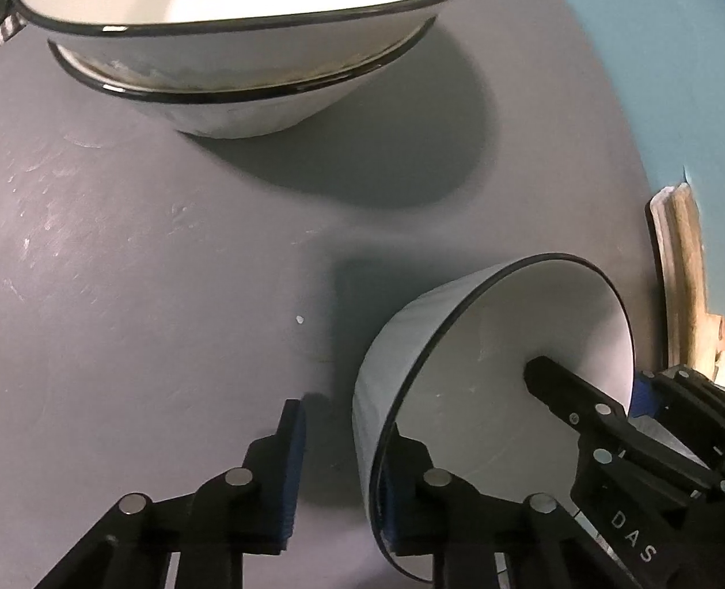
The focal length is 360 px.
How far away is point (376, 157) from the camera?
0.13m

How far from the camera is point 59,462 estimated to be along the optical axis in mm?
93

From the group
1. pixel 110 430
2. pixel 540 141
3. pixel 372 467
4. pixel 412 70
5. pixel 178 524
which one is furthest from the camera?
pixel 540 141

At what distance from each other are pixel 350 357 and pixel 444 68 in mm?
136

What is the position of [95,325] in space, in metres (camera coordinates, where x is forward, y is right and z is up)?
(0.099, -0.094, -0.009)

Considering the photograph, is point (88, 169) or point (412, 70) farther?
point (412, 70)

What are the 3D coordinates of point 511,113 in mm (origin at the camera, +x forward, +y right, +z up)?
(150, 75, 91)

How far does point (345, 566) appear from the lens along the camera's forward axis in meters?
0.14

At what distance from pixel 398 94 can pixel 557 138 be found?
9.7 centimetres

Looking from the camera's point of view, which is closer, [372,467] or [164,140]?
[372,467]

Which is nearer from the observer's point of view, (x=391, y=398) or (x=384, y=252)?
(x=391, y=398)

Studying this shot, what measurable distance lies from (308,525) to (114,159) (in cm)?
16.8

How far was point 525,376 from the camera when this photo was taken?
14.9 centimetres

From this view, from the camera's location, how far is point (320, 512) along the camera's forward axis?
130mm

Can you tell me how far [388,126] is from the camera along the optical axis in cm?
13.0

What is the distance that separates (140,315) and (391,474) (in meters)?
0.10

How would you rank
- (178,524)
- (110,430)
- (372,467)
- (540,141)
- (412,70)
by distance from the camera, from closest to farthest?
(178,524)
(372,467)
(110,430)
(412,70)
(540,141)

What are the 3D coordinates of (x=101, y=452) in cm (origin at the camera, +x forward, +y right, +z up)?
(10.0, -10.1, -6.0)

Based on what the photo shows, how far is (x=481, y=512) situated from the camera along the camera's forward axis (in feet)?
0.21

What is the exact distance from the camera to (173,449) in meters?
0.11

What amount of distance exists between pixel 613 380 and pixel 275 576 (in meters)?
0.18

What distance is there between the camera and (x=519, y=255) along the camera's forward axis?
0.15 metres

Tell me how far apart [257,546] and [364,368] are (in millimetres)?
74
